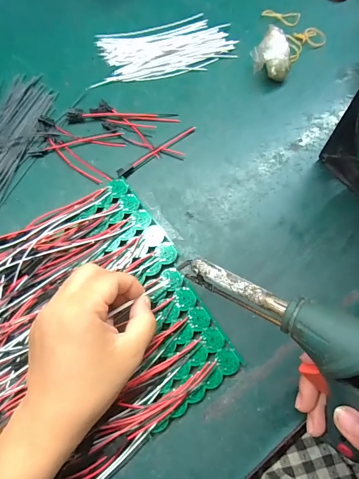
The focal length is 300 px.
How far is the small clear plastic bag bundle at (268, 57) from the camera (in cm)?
36.5
